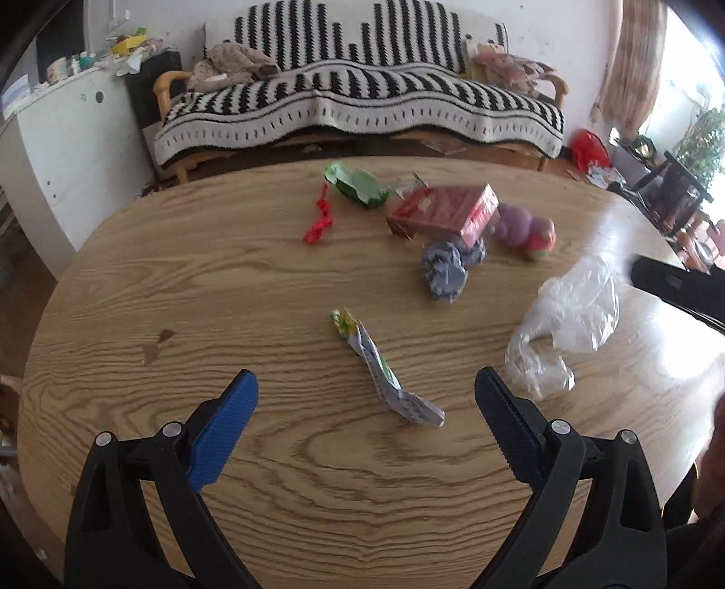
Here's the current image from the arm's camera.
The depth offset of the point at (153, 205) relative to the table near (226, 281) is 9.2 centimetres.
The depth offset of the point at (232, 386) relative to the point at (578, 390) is -8.0 centimetres.
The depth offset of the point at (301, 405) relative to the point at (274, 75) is -61.3 centimetres.
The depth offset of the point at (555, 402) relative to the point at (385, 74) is -63.1 centimetres.
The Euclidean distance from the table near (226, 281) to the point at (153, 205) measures 25.4 centimetres.
